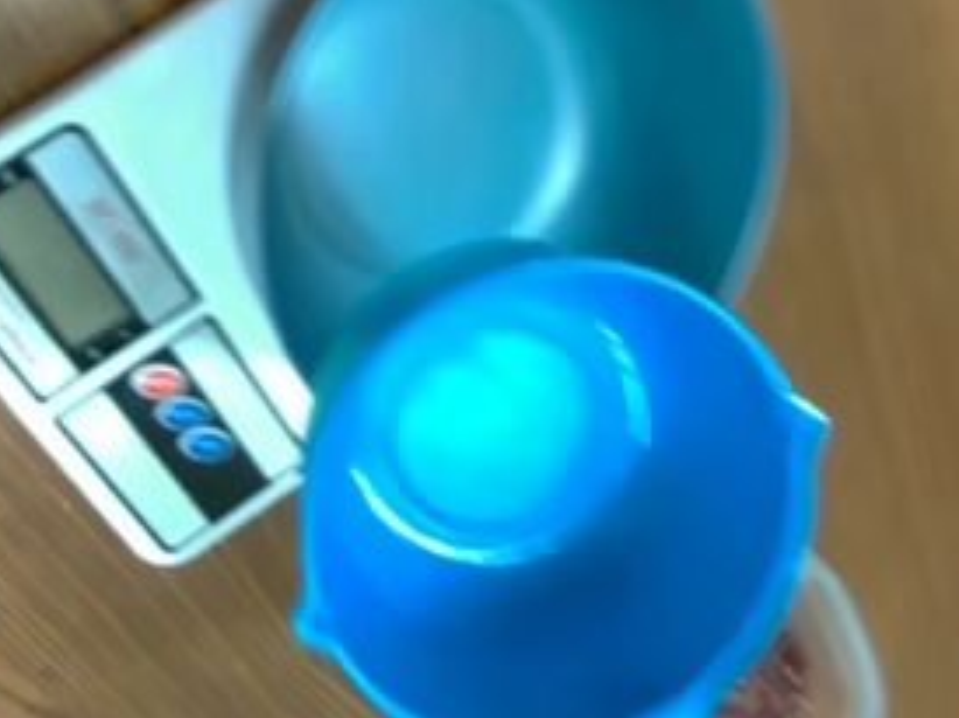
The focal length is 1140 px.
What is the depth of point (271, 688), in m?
0.427
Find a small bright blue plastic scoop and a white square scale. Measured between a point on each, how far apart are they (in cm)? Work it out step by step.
Small bright blue plastic scoop: at (568, 439), depth ≈ 20.9 cm
White square scale: at (61, 243), depth ≈ 31.9 cm
Gap in the image plane ≈ 13.6 cm
Depth gap = 31.9 - 20.9 = 11.0 cm
Distance = √(gap in the image plane² + depth gap²) = √(13.6² + 11.0²) = 17.5 cm
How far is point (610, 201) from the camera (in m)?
0.375
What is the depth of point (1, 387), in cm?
32.6
